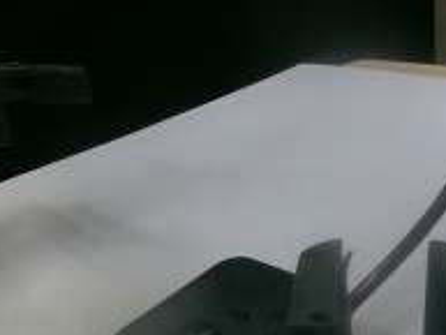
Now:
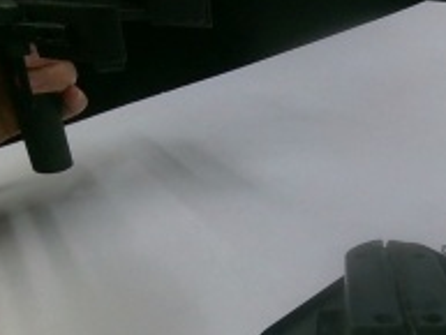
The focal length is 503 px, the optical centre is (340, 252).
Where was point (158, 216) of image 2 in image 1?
[50, 272]
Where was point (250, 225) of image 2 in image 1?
[135, 270]
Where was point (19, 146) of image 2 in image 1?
out of view
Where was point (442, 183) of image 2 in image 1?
[301, 217]
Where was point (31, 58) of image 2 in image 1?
out of view
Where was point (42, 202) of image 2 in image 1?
out of view
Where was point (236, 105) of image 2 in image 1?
[126, 168]
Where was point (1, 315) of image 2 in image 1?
out of view
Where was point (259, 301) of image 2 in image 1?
hidden
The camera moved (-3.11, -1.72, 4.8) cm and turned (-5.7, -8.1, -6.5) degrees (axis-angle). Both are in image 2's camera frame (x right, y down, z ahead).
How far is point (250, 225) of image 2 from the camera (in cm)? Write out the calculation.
Same point in image 1: (135, 270)
Lens distortion: small
With the camera's turn undone = (135, 270) rotated by (5.7, 8.1, 6.5) degrees = (215, 202)
Shift in x = 215 - 250 = -35 px
Pixels from centre = 215 - 340 = -125 px
Depth = (focal length × move right - pixels from centre × move ahead) / shift = (503 × (-3.11) - (-125) × 4.8) / (-35) = (-1564.33 - (-600)) / (-35) = -964.33 / (-35) = 27.6 cm
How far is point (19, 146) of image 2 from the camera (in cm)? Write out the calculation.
Same point in image 1: out of view, so can't triangulate
Depth by eye ≈ 42.7 cm
